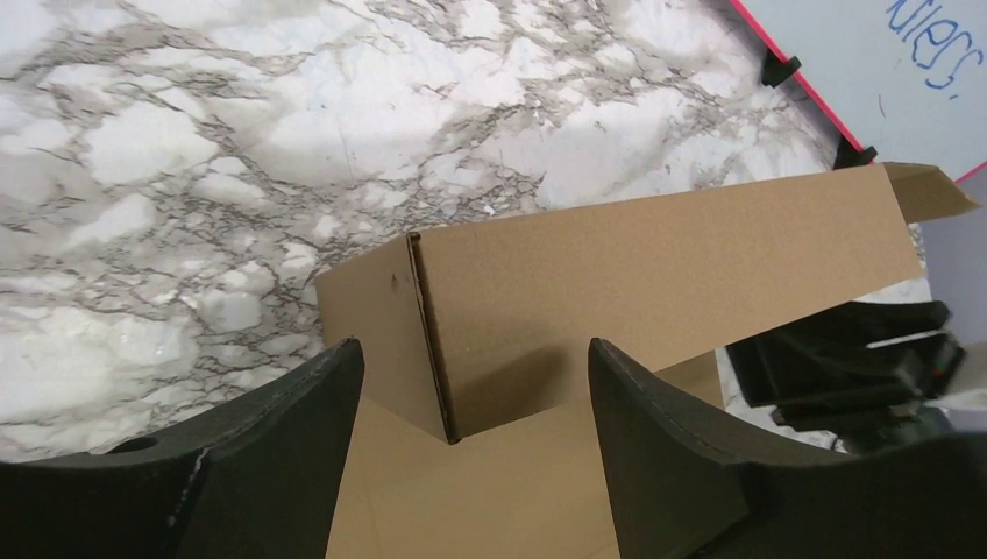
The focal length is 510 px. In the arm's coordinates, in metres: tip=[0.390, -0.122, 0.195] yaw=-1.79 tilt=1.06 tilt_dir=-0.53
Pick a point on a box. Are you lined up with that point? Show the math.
Box: at (474, 303)
Spot straight below the gripper: (473, 348)
Error right in the picture ≈ -0.003 m
Error up in the picture ≈ 0.013 m
Picture right, in the arm's axes = (cos(yaw), sin(yaw)) = (cos(-1.79), sin(-1.79)) = (-0.217, -0.976)
Picture up, in the arm's axes = (-sin(yaw), cos(yaw)) = (0.976, -0.217)
Move = error right × picture right + error up × picture up = -0.003 × (-0.217, -0.976) + 0.013 × (0.976, -0.217) = (0.013, 0.000) m
New position = tip + move = (0.390, -0.122) + (0.013, 0.000) = (0.403, -0.122) m
Length of the move = √(0.013² + 0.000²) = 0.013 m
Lined up (within 0.02 m)? 0.013 < 0.02, so yes
